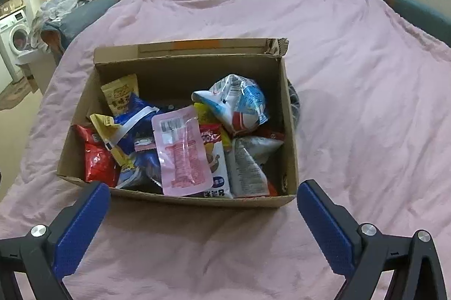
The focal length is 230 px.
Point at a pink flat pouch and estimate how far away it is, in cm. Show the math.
Location: (181, 154)
Edge pixels: (158, 157), (204, 147)
Size in the image = √((204 − 158)² + (157 − 147)²) = 47 px
Actual size ≈ 5.6 cm
Distance from the camera = focal length × actual size / size in the image = 230 × 5.6 / 47 = 27.4 cm
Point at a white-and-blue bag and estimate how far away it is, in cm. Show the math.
Location: (238, 102)
Edge pixels: (219, 80), (246, 133)
Size in the image = √((246 − 219)² + (133 − 80)²) = 59 px
Actual size ≈ 7.4 cm
Distance from the camera = focal length × actual size / size in the image = 230 × 7.4 / 59 = 28.8 cm
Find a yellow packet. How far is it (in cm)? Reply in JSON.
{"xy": [122, 93], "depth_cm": 34.2}
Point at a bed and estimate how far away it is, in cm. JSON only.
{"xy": [378, 93], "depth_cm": 40.2}
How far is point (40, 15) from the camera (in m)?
0.746
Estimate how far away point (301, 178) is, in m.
0.299
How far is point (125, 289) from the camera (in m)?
0.197
